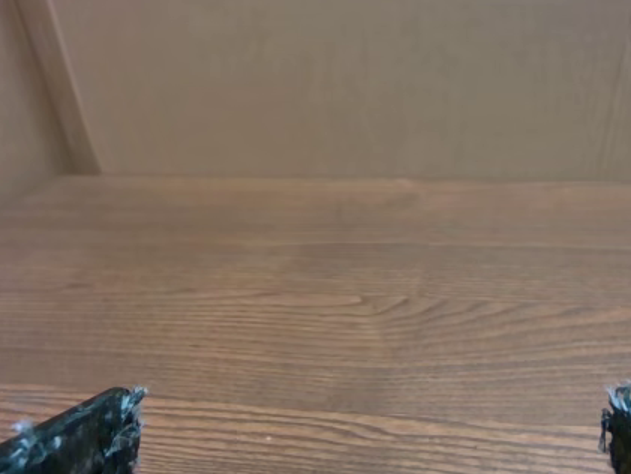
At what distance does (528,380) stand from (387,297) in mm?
134

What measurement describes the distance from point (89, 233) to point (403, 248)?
1.141 feet

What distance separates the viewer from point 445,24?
0.524 meters

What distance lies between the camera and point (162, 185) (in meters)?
0.672

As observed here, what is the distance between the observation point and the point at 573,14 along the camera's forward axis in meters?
0.484

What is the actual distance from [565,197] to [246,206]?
0.368 m

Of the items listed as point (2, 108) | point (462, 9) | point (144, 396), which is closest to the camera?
point (144, 396)

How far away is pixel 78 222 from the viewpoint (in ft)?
1.963

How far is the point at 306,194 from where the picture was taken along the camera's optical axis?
60.2 centimetres

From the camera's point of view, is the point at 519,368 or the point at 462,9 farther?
the point at 462,9

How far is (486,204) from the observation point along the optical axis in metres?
0.527

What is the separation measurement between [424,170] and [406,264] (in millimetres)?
205

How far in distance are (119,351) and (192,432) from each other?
110mm

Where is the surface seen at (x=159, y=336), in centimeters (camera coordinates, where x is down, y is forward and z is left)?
(7.7, 39.4, 11.8)

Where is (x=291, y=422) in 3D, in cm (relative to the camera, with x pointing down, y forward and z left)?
(11.4, 30.3, 1.4)

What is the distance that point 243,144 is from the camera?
2.154 feet

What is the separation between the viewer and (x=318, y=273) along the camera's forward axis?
1.457 ft

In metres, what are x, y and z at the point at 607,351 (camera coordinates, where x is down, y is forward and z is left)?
(0.080, 0.313, -0.204)

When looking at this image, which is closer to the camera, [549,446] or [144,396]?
[549,446]

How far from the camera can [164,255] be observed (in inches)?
19.98

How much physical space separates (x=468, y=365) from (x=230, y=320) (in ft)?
0.625

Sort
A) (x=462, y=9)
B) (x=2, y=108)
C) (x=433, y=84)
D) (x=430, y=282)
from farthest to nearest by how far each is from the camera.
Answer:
(x=2, y=108)
(x=433, y=84)
(x=462, y=9)
(x=430, y=282)

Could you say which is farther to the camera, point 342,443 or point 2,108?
point 2,108
